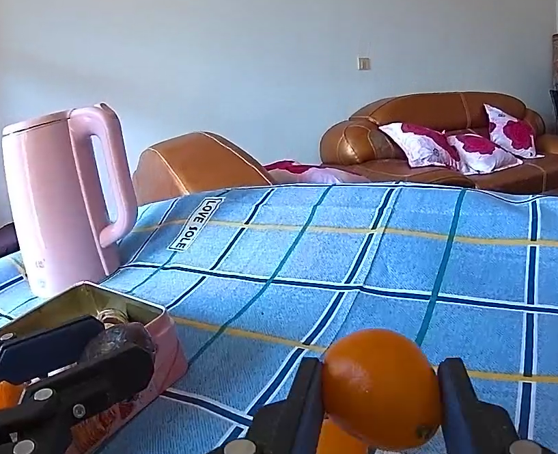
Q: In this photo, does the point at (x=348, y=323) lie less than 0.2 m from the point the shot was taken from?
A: No.
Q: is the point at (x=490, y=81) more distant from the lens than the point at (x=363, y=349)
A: Yes.
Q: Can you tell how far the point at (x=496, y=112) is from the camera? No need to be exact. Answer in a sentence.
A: Relative to the camera, the point at (x=496, y=112) sits at a depth of 2.8 m.
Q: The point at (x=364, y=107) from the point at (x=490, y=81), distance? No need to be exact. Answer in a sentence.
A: The point at (x=364, y=107) and the point at (x=490, y=81) sit about 1.4 m from each other.
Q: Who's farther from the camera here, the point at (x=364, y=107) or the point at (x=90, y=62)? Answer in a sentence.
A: For the point at (x=364, y=107) versus the point at (x=90, y=62), the deeper object is the point at (x=364, y=107).
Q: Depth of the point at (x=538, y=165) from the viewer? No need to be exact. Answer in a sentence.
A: The range from the camera to the point at (x=538, y=165) is 2.4 m.
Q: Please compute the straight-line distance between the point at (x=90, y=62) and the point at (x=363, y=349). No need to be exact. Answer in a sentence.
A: distance from the point at (x=90, y=62) to the point at (x=363, y=349) is roughly 2.5 m
